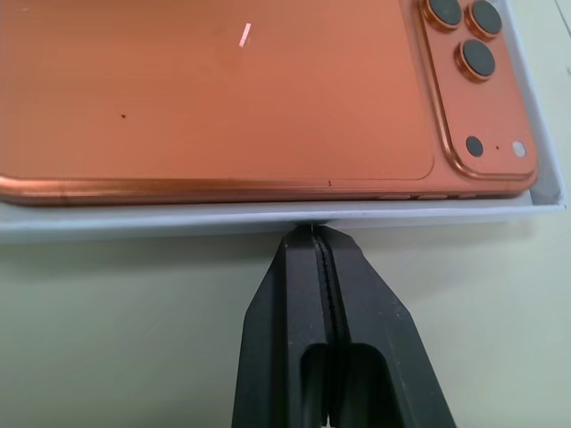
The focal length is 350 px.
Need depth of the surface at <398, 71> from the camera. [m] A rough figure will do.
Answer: 0.11m
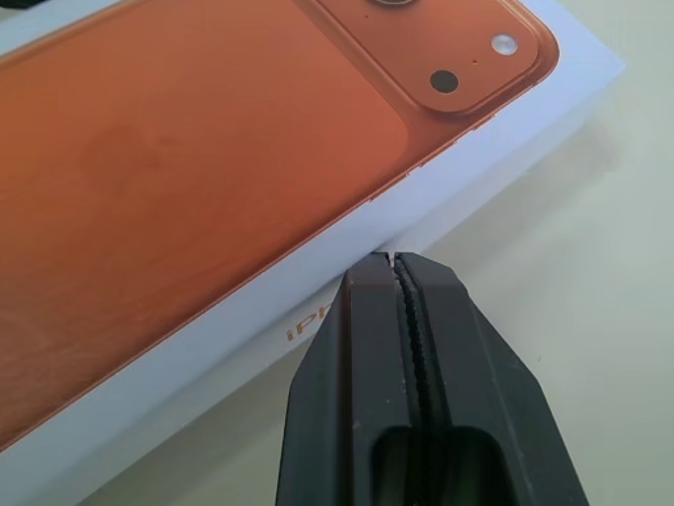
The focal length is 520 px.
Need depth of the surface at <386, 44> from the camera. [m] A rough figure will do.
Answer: 0.12m
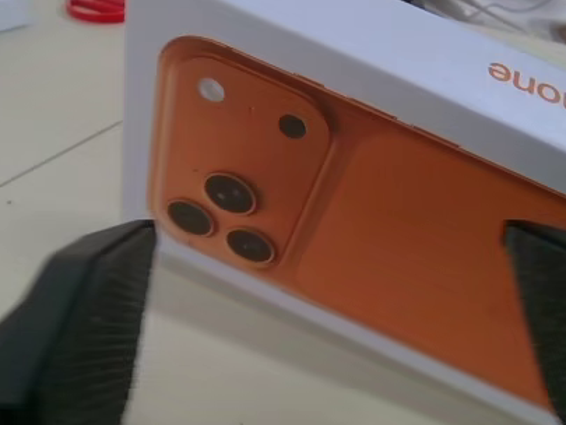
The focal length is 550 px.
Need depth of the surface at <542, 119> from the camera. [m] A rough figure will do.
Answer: 0.13m
